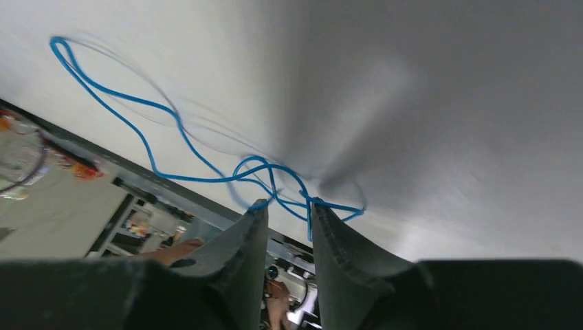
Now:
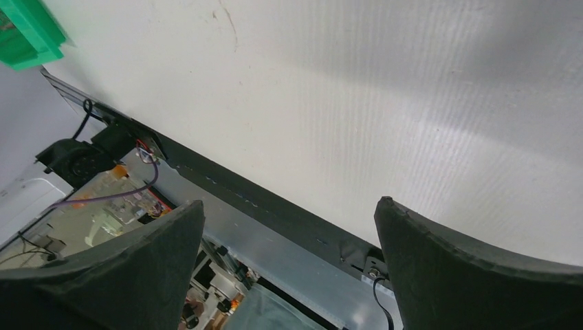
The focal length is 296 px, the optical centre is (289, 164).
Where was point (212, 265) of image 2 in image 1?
[147, 207]
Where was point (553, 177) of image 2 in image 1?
[435, 257]
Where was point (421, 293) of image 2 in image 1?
on the gripper
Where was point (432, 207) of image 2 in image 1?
hidden
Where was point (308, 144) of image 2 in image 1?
[199, 170]
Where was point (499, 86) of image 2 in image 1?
[386, 203]
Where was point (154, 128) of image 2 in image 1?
[13, 104]
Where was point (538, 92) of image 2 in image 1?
[424, 218]
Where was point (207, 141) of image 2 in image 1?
[86, 133]
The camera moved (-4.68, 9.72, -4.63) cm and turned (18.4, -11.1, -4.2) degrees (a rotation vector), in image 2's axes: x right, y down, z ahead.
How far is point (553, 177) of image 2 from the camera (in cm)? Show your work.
Same point in image 1: (435, 257)
Lens distortion: small
Without the rotation = (435, 257) rotated by (-18.4, 11.1, 4.2) degrees = (542, 421)
Parallax in y = 421 - 177 = 244 px
Pixels from centre = 421 - 164 = 257 px
Depth = (focal length * move down - pixels from centre * move ahead) / parallax = (296 * 9.72 - 257 * (-4.63)) / 244 = (2877.12 - (-1189.91)) / 244 = 4067.03 / 244 = 16.7 cm
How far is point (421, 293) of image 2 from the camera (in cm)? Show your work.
Same point in image 1: it moves with the camera, so can't triangulate
Depth by eye: about 9.7 cm
